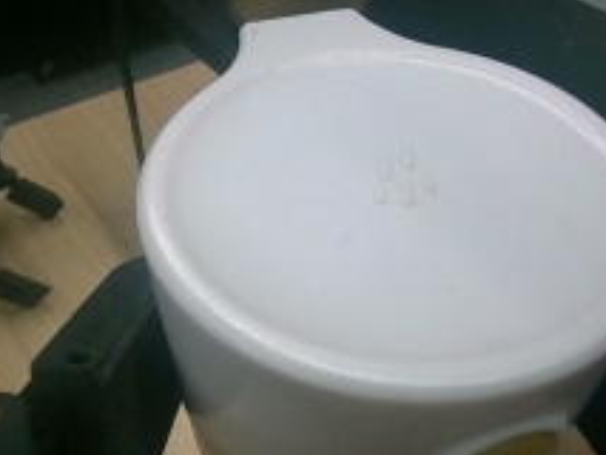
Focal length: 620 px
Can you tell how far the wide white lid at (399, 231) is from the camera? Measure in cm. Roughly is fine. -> 7
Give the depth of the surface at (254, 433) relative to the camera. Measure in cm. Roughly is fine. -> 7
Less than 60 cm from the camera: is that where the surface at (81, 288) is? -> Yes.
